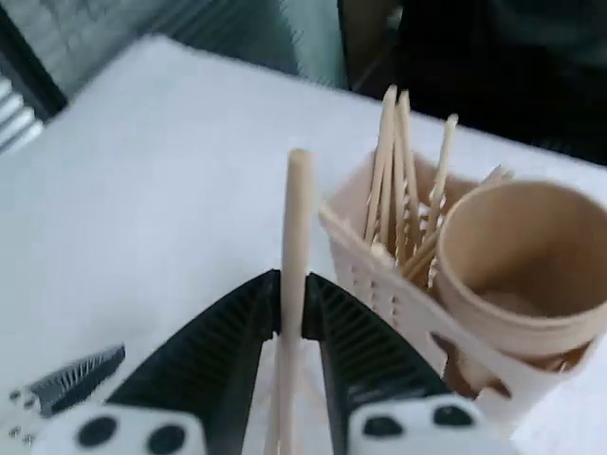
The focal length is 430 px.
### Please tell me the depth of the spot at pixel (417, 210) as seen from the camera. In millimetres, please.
The spot at pixel (417, 210) sits about 290 millimetres away.

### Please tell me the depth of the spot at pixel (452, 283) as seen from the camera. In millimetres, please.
The spot at pixel (452, 283) sits about 193 millimetres away.

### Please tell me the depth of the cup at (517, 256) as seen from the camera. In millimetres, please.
The cup at (517, 256) sits about 234 millimetres away.

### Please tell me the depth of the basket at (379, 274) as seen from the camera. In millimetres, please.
The basket at (379, 274) sits about 239 millimetres away.

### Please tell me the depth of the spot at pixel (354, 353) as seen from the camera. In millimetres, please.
The spot at pixel (354, 353) sits about 97 millimetres away.

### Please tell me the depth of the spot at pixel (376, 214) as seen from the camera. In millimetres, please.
The spot at pixel (376, 214) sits about 280 millimetres away.

